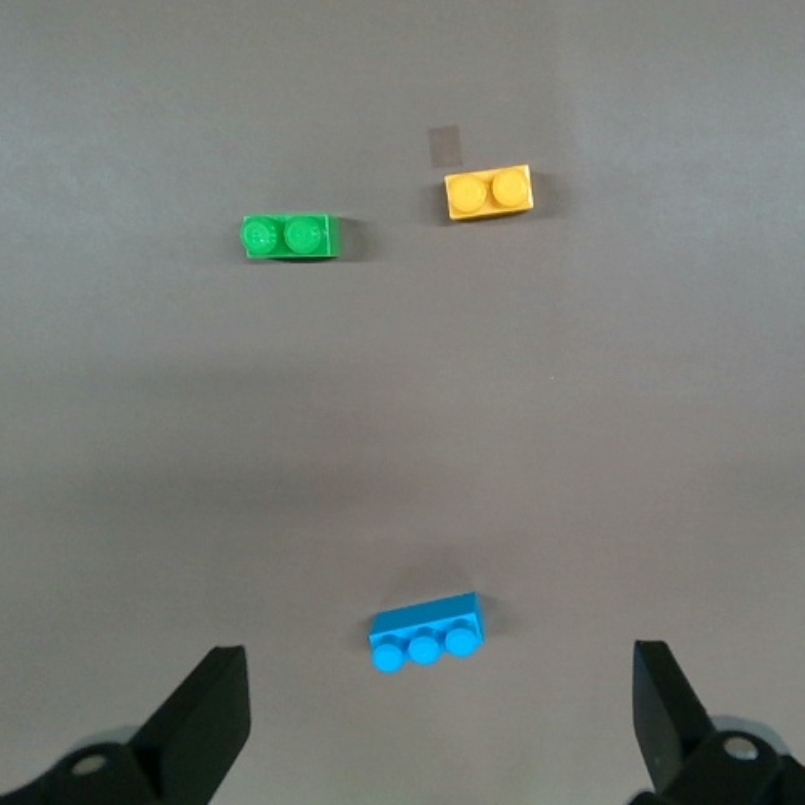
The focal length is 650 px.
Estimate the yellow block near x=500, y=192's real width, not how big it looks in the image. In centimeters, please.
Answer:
roughly 3.3 cm
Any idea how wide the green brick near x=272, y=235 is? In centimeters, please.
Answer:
roughly 3.2 cm
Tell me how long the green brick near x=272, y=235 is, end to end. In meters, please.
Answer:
roughly 0.070 m
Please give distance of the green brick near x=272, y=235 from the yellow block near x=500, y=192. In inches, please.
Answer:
roughly 6.6 in
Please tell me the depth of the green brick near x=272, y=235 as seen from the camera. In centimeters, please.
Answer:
roughly 46.8 cm
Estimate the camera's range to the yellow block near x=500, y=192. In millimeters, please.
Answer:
roughly 472 mm
